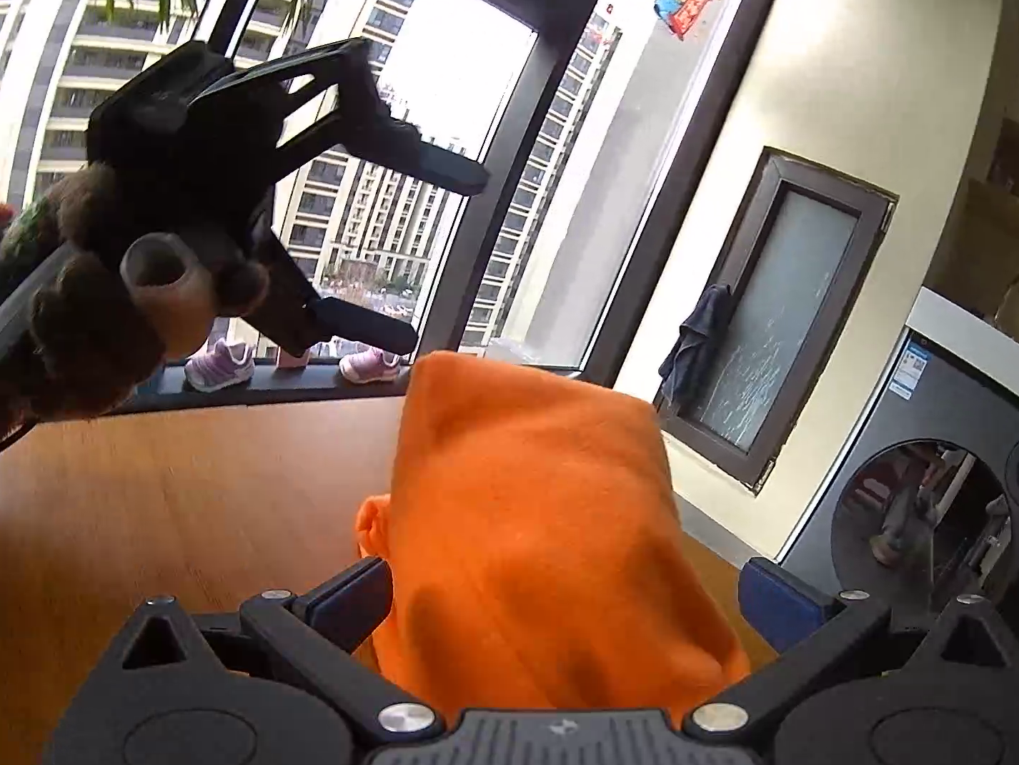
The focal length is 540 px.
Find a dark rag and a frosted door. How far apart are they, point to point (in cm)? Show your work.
Dark rag: at (692, 352), depth ≈ 159.1 cm
Frosted door: at (778, 324), depth ≈ 149.7 cm
Difference across the image ≈ 26.6 cm
Depth difference = 159.1 - 149.7 = 9.4 cm
Distance = √(difference across the image² + depth difference²) = √(26.6² + 9.4²) = 28.2 cm
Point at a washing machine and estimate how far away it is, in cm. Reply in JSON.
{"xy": [950, 495], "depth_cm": 111.5}
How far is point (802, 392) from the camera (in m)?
1.453
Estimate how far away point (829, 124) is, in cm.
126.7
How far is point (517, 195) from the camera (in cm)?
131.6
